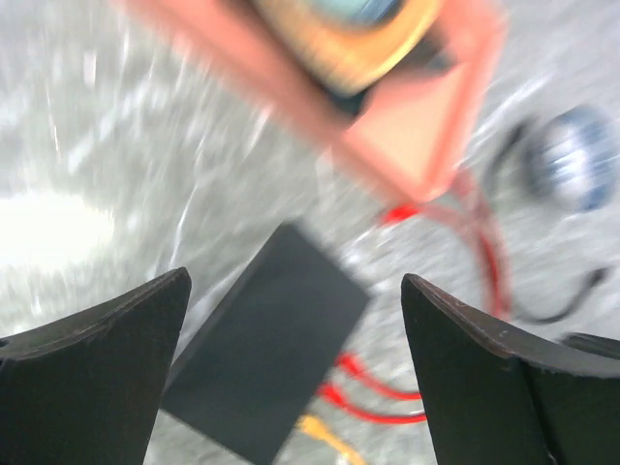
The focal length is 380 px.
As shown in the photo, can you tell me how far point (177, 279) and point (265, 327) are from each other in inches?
5.81

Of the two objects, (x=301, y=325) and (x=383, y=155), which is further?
(x=383, y=155)

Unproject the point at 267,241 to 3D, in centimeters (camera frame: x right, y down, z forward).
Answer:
(-3.2, 0.5, 29.5)

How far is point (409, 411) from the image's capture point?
1.196 feet

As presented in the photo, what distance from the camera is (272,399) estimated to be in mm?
276

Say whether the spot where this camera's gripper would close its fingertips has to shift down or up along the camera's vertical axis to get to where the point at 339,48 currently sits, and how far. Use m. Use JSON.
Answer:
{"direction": "up", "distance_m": 0.145}

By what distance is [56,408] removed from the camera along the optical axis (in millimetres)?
74

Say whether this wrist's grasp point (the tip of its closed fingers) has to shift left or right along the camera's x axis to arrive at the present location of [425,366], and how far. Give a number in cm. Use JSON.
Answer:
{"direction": "right", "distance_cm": 4.2}

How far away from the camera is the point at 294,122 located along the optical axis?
317mm

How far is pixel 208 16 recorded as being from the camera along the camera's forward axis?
25.9cm

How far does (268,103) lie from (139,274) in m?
0.166

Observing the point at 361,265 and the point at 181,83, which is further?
the point at 361,265

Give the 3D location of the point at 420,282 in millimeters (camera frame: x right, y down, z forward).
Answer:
(38, 16, 129)

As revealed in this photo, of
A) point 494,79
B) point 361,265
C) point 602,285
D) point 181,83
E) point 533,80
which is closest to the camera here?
point 181,83

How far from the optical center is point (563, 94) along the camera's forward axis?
0.525m

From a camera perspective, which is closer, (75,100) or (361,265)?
(75,100)

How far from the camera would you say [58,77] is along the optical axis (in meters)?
0.248

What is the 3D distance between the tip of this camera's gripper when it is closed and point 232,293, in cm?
13.6

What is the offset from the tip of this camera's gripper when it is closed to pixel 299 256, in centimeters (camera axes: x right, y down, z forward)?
(-0.1, -0.1, 14.4)

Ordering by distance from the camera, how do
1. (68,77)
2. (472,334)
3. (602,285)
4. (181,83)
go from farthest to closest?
1. (602,285)
2. (181,83)
3. (68,77)
4. (472,334)

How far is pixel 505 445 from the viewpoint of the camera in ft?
0.236

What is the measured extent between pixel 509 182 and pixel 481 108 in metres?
0.095

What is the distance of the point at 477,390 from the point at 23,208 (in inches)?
10.61

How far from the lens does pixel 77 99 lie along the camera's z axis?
253 millimetres

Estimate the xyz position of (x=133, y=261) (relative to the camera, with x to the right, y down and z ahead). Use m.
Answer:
(-0.122, 0.018, 0.262)

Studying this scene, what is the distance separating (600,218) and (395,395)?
0.433 m

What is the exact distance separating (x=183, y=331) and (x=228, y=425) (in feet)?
0.237
